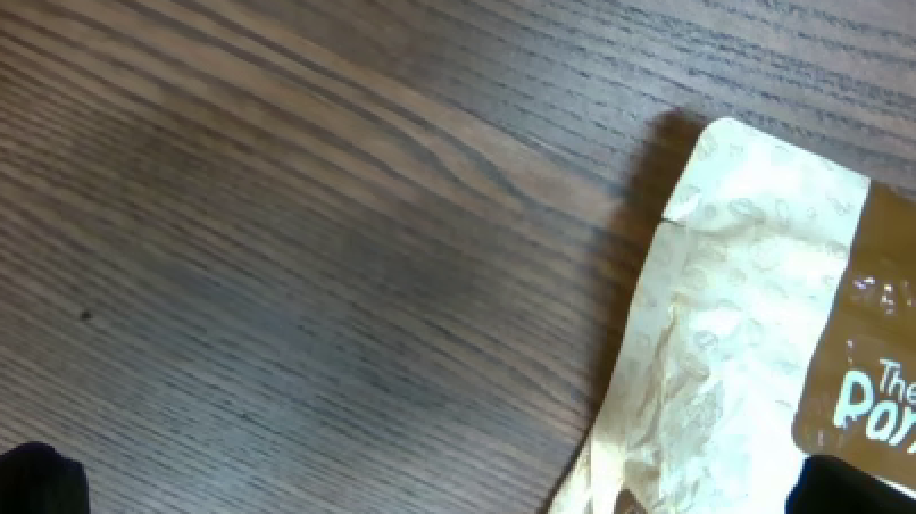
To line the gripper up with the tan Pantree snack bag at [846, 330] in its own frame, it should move 99 millimeters right and 26 millimeters down.
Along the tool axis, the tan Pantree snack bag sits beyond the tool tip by 74 millimeters.
